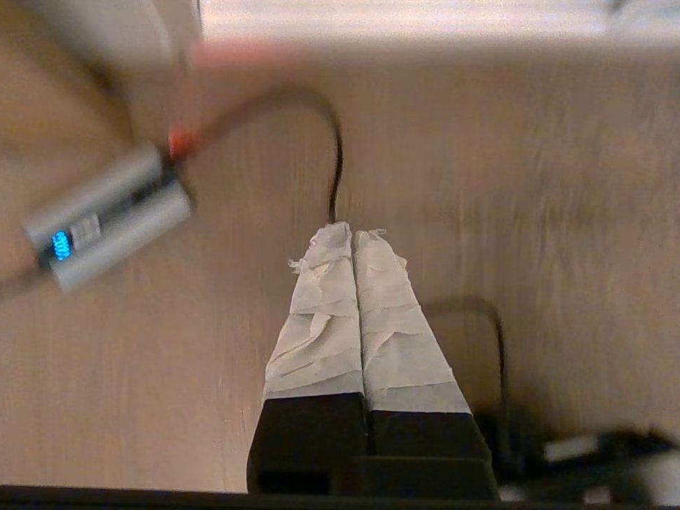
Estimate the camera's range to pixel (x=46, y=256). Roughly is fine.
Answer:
Approximately 62 cm
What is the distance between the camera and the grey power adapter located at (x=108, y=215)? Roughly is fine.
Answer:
Approximately 64 cm
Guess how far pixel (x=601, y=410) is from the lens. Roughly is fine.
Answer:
Approximately 82 cm
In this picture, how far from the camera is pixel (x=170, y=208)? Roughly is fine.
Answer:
Approximately 65 cm
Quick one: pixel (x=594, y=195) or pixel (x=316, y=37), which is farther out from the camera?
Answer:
Pixel (x=594, y=195)
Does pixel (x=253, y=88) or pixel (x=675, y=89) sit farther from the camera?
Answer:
Pixel (x=675, y=89)
